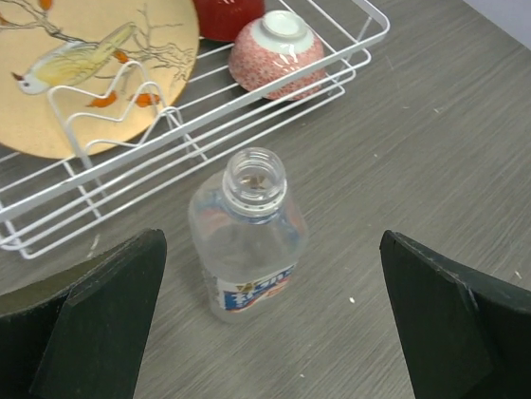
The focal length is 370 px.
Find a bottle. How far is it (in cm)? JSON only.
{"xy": [247, 240], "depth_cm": 18.3}
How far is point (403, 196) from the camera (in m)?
0.410
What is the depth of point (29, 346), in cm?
7.0
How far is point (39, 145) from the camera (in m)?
0.315
